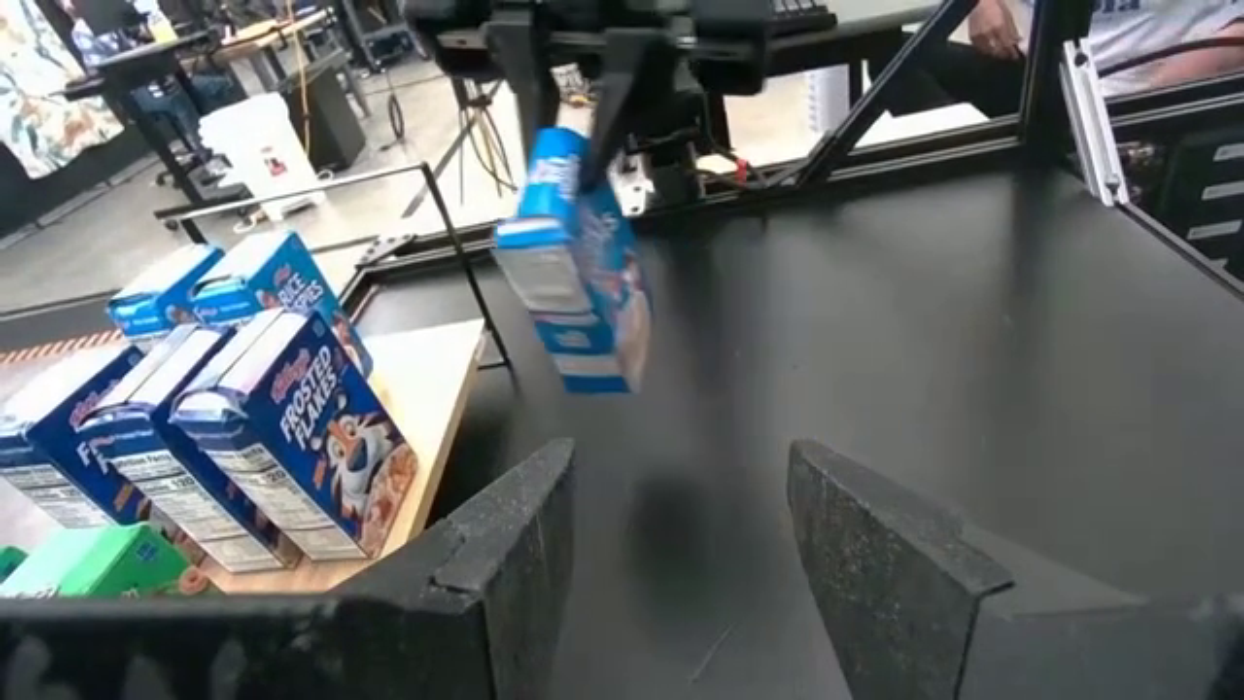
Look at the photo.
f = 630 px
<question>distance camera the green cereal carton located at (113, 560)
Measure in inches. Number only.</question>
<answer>8.1</answer>
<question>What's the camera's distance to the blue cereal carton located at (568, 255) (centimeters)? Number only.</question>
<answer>27.1</answer>
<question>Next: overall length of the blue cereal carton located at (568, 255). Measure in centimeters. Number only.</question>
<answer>12.1</answer>
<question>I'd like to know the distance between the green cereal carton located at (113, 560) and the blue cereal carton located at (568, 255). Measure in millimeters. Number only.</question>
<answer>194</answer>
